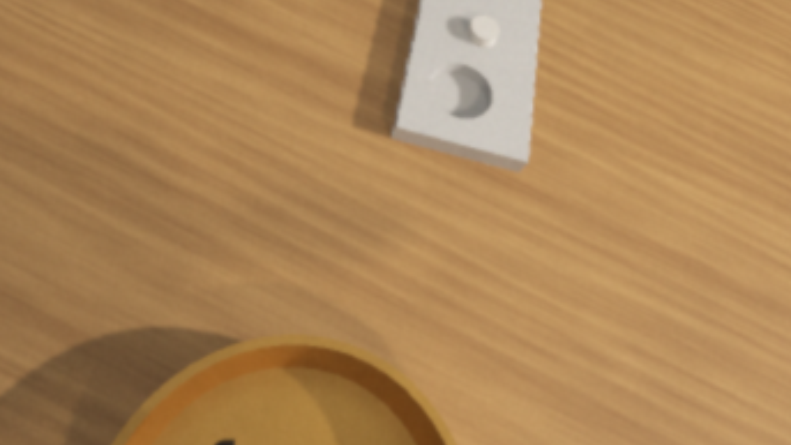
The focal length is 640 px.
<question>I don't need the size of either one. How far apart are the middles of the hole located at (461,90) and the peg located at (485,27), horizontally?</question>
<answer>4 centimeters</answer>
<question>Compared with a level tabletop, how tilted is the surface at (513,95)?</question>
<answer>0°</answer>
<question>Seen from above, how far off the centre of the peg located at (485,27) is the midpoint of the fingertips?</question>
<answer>20 centimeters</answer>
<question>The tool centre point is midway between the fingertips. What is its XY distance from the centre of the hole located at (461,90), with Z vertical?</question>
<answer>16 centimeters</answer>
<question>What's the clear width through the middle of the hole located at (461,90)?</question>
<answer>3 centimeters</answer>
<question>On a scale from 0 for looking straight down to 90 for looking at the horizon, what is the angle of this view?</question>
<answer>26°</answer>
